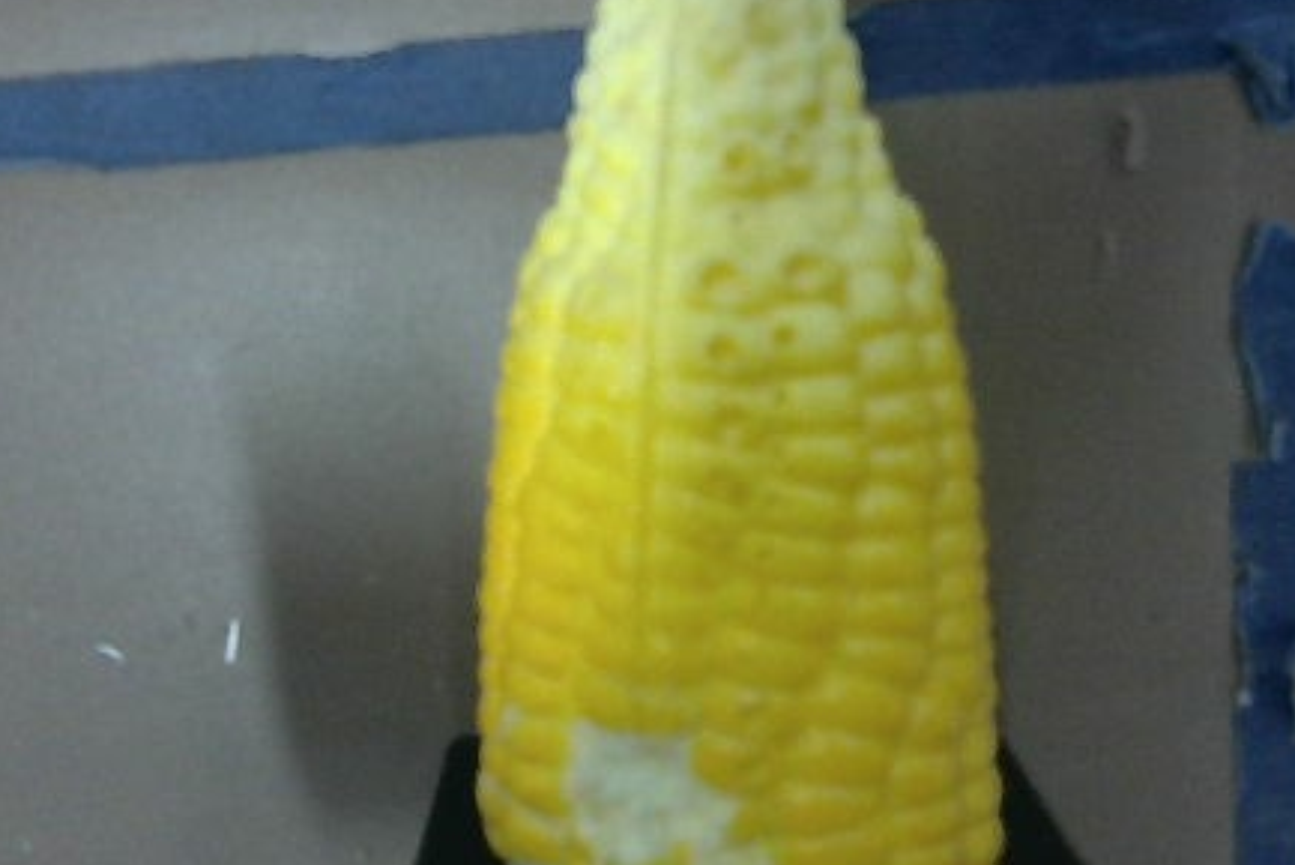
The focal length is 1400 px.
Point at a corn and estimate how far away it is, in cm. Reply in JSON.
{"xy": [746, 585], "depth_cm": 11.1}
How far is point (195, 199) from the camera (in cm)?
15.3
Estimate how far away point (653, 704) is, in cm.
11.2
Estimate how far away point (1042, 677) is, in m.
0.164
